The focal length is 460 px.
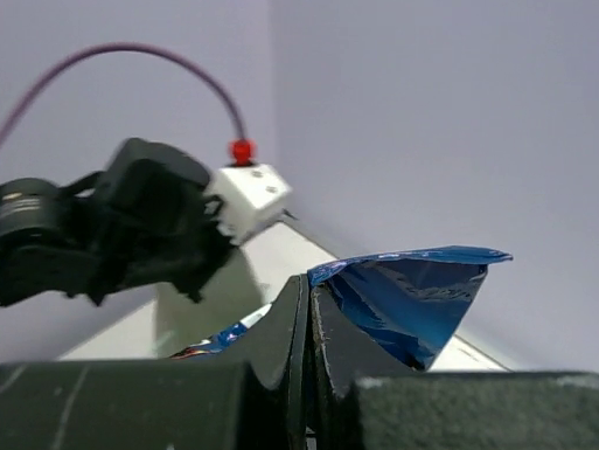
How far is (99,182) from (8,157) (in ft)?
1.338

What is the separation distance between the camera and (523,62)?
0.544 m

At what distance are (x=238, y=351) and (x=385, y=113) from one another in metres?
0.706

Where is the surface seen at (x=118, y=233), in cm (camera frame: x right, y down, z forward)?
(-13.2, 0.6, 33.7)

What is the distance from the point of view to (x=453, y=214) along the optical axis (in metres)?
0.733

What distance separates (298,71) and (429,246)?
399mm

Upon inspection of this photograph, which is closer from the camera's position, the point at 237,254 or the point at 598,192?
the point at 237,254

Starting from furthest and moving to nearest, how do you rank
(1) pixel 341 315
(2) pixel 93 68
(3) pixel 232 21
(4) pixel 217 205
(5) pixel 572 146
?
(3) pixel 232 21, (2) pixel 93 68, (5) pixel 572 146, (4) pixel 217 205, (1) pixel 341 315

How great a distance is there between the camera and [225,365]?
3.7 centimetres

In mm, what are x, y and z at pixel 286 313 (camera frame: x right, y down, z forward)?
(-3, 20, 106)

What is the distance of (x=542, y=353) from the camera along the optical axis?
724 millimetres

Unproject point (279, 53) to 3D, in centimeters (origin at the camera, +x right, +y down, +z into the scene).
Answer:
(-3.7, -32.6, 86.9)

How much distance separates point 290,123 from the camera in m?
0.944

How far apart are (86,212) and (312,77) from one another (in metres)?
0.581

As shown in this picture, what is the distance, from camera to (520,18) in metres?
0.523

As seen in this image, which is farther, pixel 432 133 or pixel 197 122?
pixel 197 122

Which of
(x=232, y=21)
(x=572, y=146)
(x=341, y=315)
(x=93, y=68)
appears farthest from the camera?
(x=232, y=21)

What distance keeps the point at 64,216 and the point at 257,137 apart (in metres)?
0.662

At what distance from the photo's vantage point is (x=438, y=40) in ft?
2.018

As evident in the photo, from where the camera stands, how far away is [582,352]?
2.190 feet

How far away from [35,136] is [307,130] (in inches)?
18.57

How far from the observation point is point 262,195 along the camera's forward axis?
407 mm
